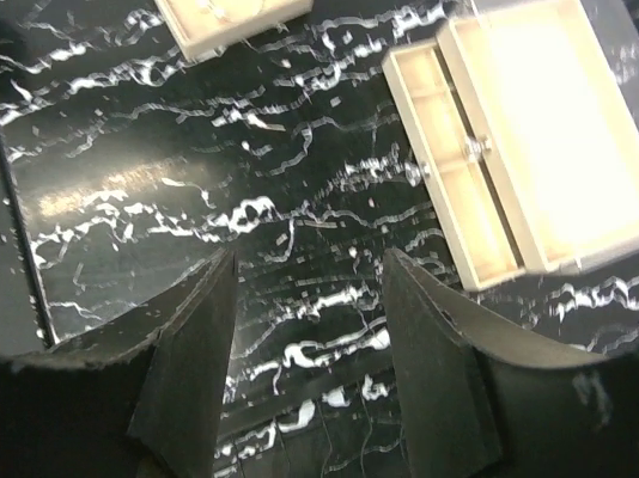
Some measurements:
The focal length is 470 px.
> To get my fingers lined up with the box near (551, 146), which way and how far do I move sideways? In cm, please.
The arm's lateral step to align the jaws with the box near (551, 146) is 21.3 cm right.
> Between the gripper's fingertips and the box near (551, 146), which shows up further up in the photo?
In the photo, the box near (551, 146) appears further up.
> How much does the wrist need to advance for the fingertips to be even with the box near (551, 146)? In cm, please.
For the fingertips to be even with the box near (551, 146), the arm must advance 21.9 cm.
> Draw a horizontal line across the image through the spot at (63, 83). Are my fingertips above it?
No.
